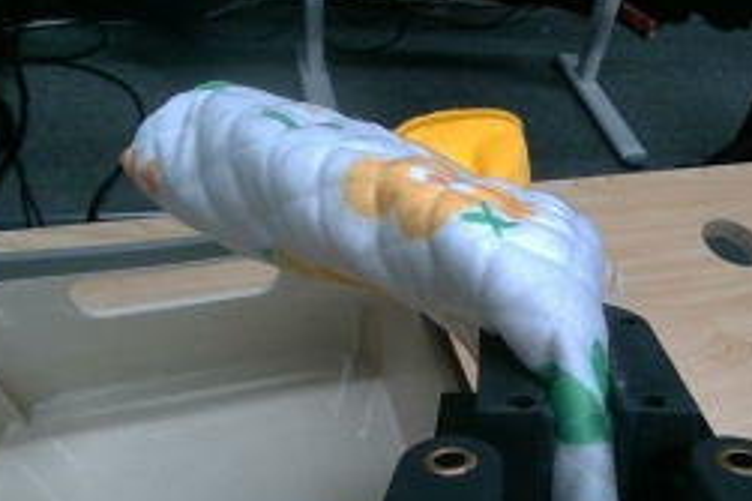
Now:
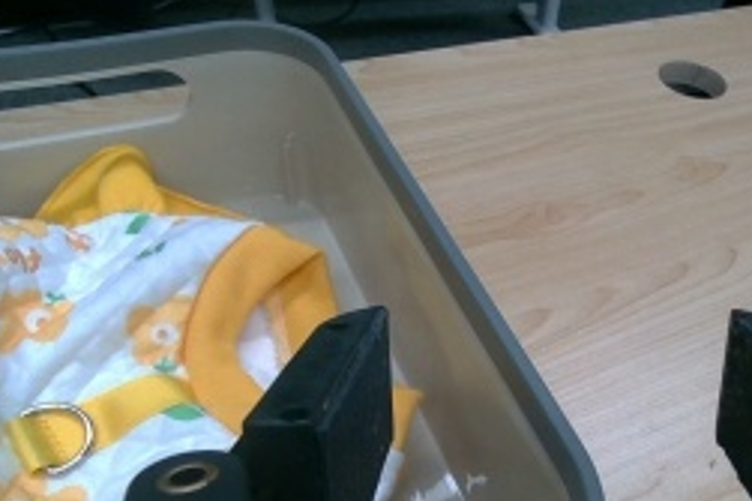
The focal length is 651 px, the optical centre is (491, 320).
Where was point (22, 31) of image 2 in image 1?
[74, 23]
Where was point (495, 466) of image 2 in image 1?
out of view
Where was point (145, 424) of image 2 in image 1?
out of view
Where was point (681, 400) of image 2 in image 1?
out of view
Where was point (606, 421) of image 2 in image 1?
out of view
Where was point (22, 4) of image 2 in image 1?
out of view
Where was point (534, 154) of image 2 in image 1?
hidden
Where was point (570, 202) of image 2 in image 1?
hidden
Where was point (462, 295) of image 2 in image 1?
out of view
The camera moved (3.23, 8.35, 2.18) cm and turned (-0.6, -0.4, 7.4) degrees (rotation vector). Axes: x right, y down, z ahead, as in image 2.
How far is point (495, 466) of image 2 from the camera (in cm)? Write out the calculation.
Match in image 1: out of view, so can't triangulate
Depth by eye ≈ 20.3 cm
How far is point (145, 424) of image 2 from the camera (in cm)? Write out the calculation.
Match in image 1: out of view, so can't triangulate
Depth by eye ≈ 20.8 cm
